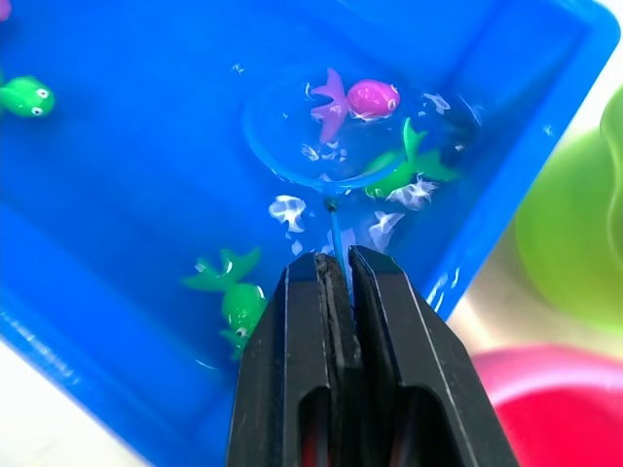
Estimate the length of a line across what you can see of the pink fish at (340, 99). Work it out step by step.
True span: about 3.7 cm
Edges: (311, 112), (381, 82)
Apparent span = sqrt((381 - 311)^2 + (112 - 82)^2) = 76 px
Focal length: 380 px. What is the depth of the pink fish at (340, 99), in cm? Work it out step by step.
Distance = focal length * true span / apparent span = 380 * 3.7 / 76 = 18.5 cm
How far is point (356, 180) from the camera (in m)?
0.17
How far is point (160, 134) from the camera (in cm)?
17.5
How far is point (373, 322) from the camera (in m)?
0.07
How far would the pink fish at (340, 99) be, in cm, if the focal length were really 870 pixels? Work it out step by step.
Distance = focal length * true span / apparent span = 870 * 3.7 / 76 = 42.4 cm
